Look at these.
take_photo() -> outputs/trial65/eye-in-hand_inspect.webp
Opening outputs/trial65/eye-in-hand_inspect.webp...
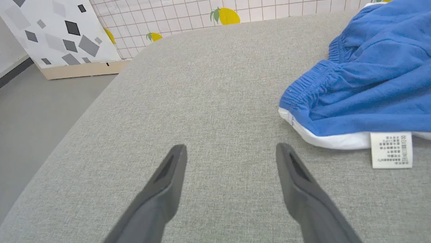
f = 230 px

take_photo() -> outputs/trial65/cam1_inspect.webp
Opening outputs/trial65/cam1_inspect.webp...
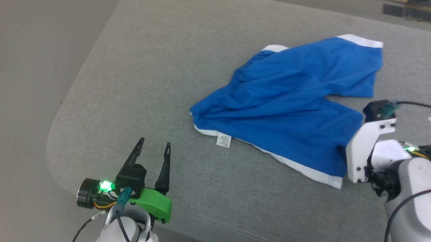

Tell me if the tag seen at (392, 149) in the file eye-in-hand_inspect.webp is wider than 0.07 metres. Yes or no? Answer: No.
